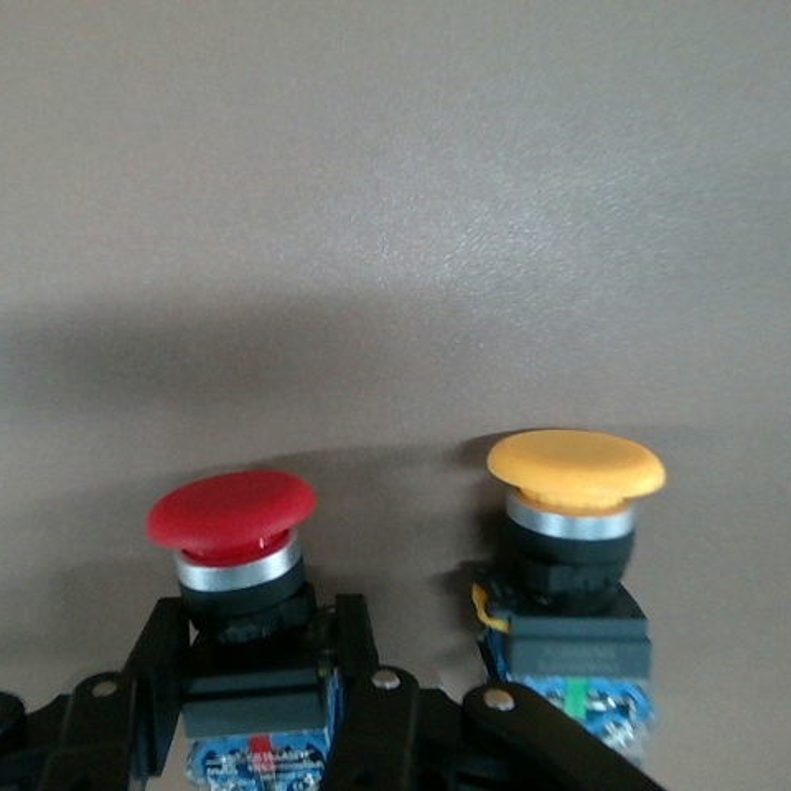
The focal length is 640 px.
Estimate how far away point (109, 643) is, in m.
0.180
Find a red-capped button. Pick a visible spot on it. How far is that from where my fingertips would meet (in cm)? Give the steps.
Where the fingertips would meet: at (260, 630), depth ≈ 16.4 cm
Red-capped button: at (234, 518), depth ≈ 13.6 cm
Forward = object depth − fingertip depth = 13.6 − 16.4 = -2.8 cm
Right of the fingertips ≈ -0.4 cm
Down from the fingertips ≈ -3.4 cm
Straight-line distance = √(forward² + right² + down²) = √((-2.8)² + (-0.4)² + (-3.4)²) = 4.4 cm
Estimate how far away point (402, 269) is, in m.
0.158
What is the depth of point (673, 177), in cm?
15.1
